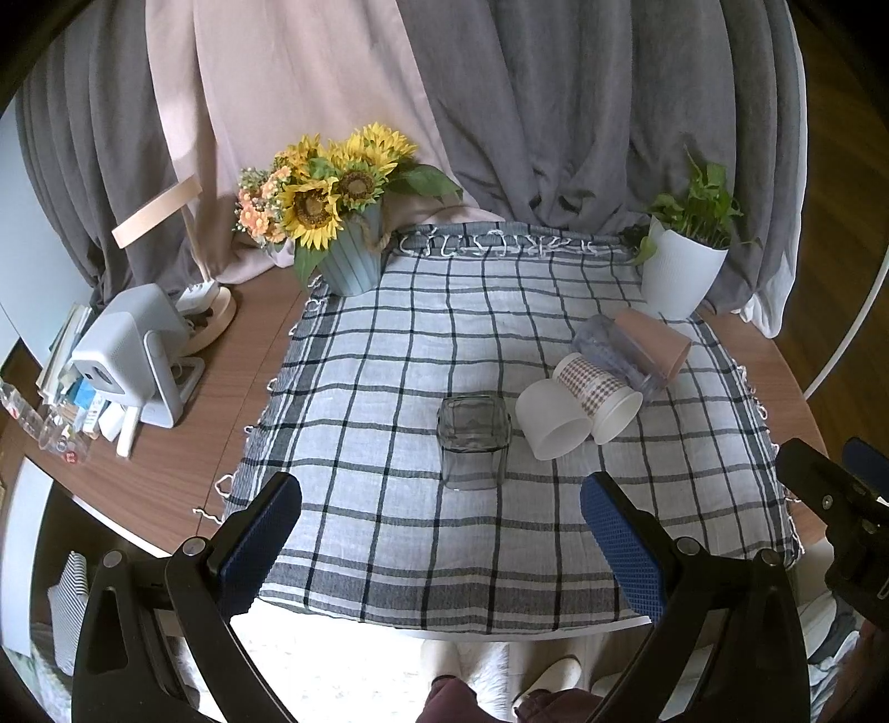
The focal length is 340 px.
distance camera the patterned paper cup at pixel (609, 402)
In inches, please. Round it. 12 in
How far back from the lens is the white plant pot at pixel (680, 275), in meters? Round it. 0.41 m
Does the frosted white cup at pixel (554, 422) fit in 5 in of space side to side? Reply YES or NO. YES
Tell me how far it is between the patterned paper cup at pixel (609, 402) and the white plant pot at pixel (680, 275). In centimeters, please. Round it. 28 cm
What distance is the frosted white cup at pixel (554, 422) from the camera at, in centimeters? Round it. 30 cm
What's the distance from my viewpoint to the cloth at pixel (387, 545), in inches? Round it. 12 in
